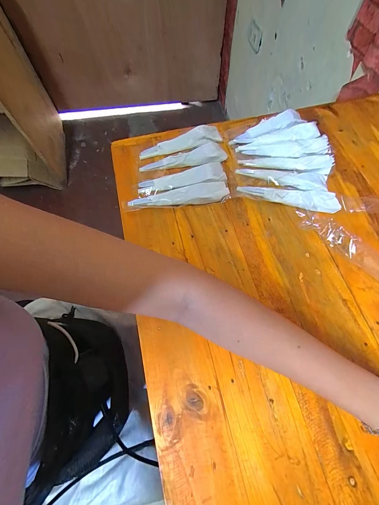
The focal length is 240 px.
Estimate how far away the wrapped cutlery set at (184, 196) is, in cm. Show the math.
Edges: (127, 203), (229, 190)
True size ≈ 16.9 cm
Size in pixels = √((229 − 127)² + (203 − 190)²) = 103 px
Distance = focal length × true size / size in pixels = 240 × 16.9 / 103 = 39.4 cm
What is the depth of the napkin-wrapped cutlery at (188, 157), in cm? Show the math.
Edges: (139, 169), (227, 155)
True size ≈ 15.8 cm
Size in pixels = √((227 − 139)² + (169 − 155)²) = 89 px
Distance = focal length × true size / size in pixels = 240 × 15.8 / 89 = 42.6 cm
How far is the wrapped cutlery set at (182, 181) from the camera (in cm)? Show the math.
Edges: (138, 186), (224, 171)
True size ≈ 14.8 cm
Size in pixels = √((224 − 138)² + (186 − 171)²) = 87 px
Distance = focal length × true size / size in pixels = 240 × 14.8 / 87 = 40.8 cm
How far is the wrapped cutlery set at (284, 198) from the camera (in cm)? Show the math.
Edges: (236, 190), (340, 204)
True size ≈ 17.0 cm
Size in pixels = √((340 − 236)² + (204 − 190)²) = 105 px
Distance = focal length × true size / size in pixels = 240 × 17.0 / 105 = 38.9 cm
